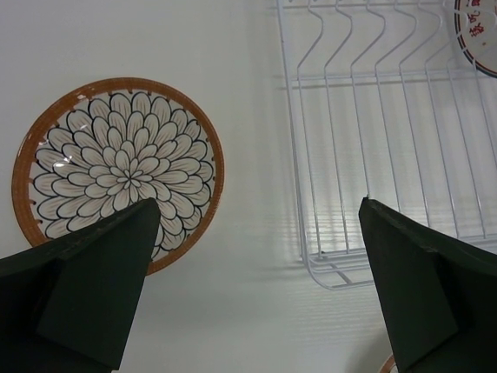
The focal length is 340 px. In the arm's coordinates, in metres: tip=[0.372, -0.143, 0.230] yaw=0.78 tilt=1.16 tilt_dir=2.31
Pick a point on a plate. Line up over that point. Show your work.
Plate: at (122, 142)
Spot straight below the gripper: (247, 240)
Offset right in the picture ≈ -0.136 m
Offset up in the picture ≈ 0.104 m
Picture right, in the arm's axes = (cos(yaw), sin(yaw)) = (cos(0.78), sin(0.78)) = (0.711, 0.703)
Picture up, in the arm's axes = (-sin(yaw), cos(yaw)) = (-0.703, 0.711)
Move = offset right * picture right + offset up * picture up = -0.136 * (0.711, 0.703) + 0.104 * (-0.703, 0.711) = (-0.170, -0.022) m
Goal = tip + move = (0.372, -0.143) + (-0.170, -0.022) = (0.202, -0.165) m
Distance to move = sqrt((-0.170)^2 + (-0.022)^2) = 0.171 m
Lined up before the move (within 0.02 m)? 0.171 >= 0.02, so no
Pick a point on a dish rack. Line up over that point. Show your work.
Dish rack: at (400, 124)
Spot straight below the gripper: (247, 240)
Offset right in the picture ≈ 0.178 m
Offset up in the picture ≈ 0.132 m
Picture right, in the arm's axes = (cos(yaw), sin(yaw)) = (cos(0.78), sin(0.78)) = (0.711, 0.703)
Picture up, in the arm's axes = (-sin(yaw), cos(yaw)) = (-0.703, 0.711)
Move = offset right * picture right + offset up * picture up = 0.178 * (0.711, 0.703) + 0.132 * (-0.703, 0.711) = (0.034, 0.219) m
Goal = tip + move = (0.372, -0.143) + (0.034, 0.219) = (0.406, 0.076) m
Distance to move = sqrt(0.034^2 + 0.219^2) = 0.222 m
Lined up before the move (within 0.02 m)? 0.222 >= 0.02, so no
